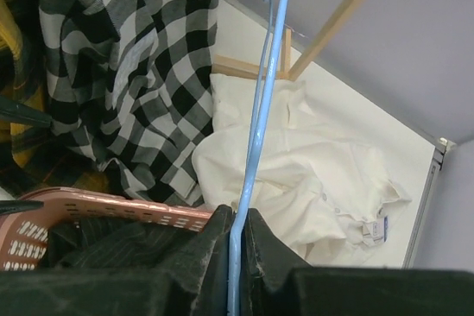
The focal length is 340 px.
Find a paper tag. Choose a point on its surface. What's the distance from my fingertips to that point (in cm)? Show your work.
Where the fingertips would meet: pixel (237, 210), depth ~ 14.9 cm
Paper tag: pixel (375, 230), depth ~ 63.0 cm
Ahead = object depth - fingertip depth = 63.0 - 14.9 = 48.1 cm
Right of the fingertips ~ 24.9 cm
Down from the fingertips ~ 9.8 cm
Total distance = sqrt(ahead**2 + right**2 + down**2) = sqrt(48.1**2 + 24.9**2 + 9.8**2) = 55.0 cm
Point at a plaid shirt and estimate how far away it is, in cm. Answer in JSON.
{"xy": [22, 157], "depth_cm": 44.0}
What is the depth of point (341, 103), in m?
0.748
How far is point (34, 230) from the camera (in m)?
0.397
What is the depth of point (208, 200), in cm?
54.0
